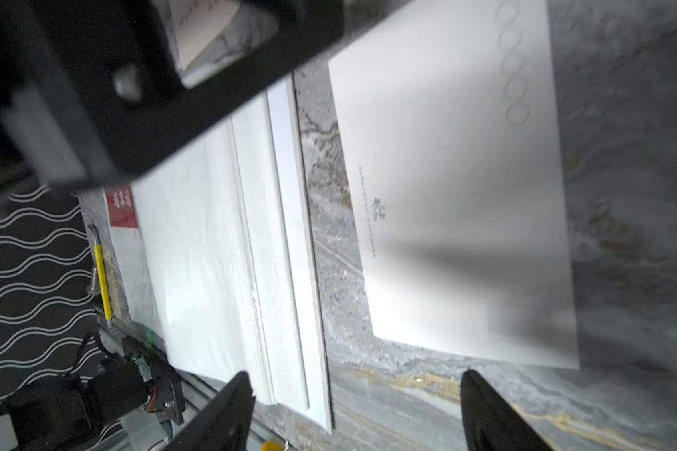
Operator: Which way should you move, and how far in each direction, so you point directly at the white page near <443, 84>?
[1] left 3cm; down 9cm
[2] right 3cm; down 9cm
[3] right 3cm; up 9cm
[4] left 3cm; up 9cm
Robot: [3]
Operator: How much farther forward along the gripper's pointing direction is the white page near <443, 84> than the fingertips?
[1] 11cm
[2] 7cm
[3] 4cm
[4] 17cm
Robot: [2]
